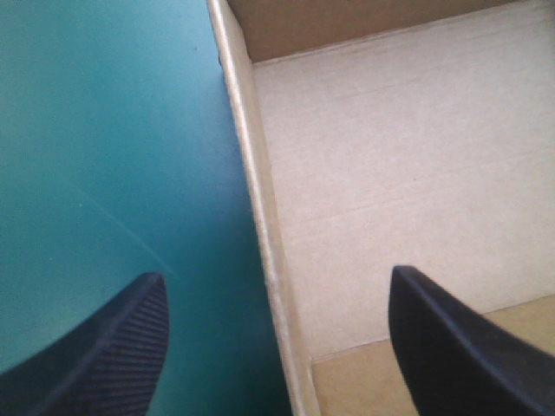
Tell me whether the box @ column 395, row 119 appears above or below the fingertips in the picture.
above
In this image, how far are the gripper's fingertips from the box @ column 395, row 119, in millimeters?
174
